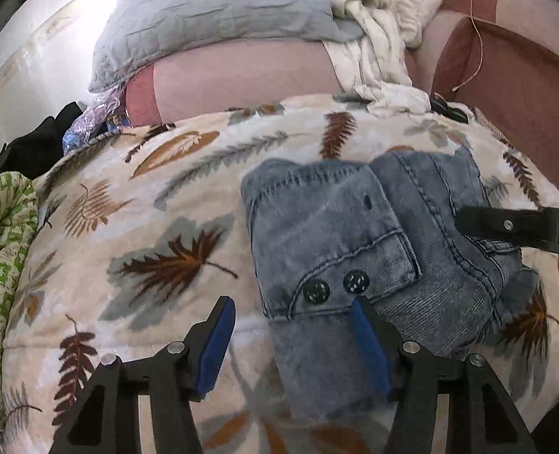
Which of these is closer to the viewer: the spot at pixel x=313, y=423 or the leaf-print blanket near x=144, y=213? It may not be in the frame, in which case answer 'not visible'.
That's the spot at pixel x=313, y=423.
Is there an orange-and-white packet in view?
no
